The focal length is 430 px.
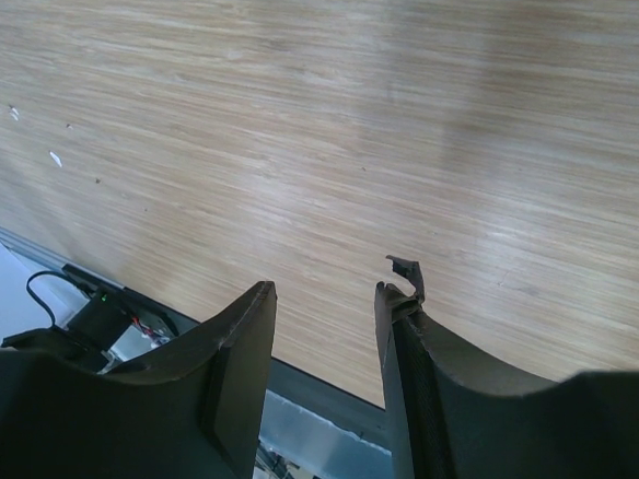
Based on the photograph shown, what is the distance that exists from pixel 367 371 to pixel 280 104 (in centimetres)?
25.0

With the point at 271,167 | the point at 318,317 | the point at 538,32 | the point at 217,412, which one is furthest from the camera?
the point at 318,317

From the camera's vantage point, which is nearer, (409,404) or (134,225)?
(409,404)

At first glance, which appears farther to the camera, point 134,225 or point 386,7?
point 134,225

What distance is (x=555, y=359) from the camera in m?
0.221

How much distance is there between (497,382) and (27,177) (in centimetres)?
49.8

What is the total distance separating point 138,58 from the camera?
21.3 centimetres

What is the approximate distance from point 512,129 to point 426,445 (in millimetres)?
110

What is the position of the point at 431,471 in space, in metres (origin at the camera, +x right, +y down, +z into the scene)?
(0.019, 0.040, 0.072)

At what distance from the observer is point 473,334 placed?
0.241 m

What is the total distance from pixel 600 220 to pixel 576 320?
6.4cm

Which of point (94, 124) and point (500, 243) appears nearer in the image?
point (500, 243)

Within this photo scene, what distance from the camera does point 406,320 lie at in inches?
4.07

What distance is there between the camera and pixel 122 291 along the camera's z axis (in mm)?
563

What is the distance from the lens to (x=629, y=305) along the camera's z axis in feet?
0.559

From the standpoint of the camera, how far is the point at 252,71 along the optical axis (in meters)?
0.182

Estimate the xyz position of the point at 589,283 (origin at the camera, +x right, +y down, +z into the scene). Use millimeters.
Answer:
(112, 18, 173)

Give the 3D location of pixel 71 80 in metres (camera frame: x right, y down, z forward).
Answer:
(-0.148, -0.095, 0.258)

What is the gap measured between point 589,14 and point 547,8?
0.034 ft

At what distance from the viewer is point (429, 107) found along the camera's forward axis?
15.2cm

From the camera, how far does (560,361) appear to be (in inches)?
8.68

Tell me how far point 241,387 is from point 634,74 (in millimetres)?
131

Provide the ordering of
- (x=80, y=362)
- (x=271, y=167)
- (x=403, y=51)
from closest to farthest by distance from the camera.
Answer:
(x=403, y=51) < (x=271, y=167) < (x=80, y=362)
